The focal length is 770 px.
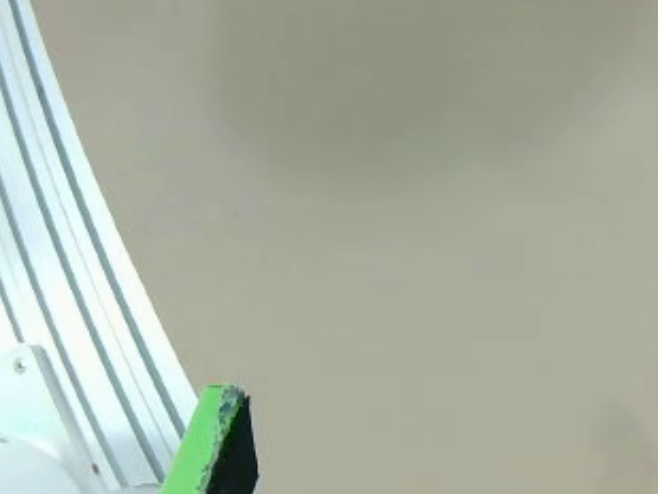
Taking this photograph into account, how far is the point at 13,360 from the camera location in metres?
0.532

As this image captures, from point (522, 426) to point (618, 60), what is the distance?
0.180 m

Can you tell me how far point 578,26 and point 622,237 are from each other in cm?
10.6

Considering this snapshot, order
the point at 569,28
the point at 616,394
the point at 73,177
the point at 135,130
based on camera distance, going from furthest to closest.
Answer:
the point at 73,177 > the point at 135,130 > the point at 569,28 > the point at 616,394

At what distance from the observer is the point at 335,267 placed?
0.362 metres

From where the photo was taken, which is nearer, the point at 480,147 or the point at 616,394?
the point at 616,394

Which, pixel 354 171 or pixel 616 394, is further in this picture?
pixel 354 171

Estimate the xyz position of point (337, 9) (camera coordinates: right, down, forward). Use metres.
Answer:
(0.003, -0.119, 0.377)

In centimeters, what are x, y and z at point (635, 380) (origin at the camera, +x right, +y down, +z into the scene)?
(13.8, 6.3, 32.9)

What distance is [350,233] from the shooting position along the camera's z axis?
1.188 feet

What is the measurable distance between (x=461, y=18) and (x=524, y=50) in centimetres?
3.6

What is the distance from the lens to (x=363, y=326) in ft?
1.169

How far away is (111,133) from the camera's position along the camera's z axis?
1.288 feet

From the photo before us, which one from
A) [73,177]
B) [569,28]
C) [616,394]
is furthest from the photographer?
[73,177]

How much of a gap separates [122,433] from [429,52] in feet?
1.117

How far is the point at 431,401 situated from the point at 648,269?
0.117 metres

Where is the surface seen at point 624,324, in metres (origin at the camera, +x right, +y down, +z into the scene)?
(0.133, 0.037, 0.333)

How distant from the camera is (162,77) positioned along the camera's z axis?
0.390 m

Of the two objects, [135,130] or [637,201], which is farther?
[135,130]

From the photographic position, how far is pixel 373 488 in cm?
34.7

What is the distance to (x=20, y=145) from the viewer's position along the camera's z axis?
57.0 centimetres

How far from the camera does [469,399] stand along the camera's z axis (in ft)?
1.126

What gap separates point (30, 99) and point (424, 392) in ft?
1.317
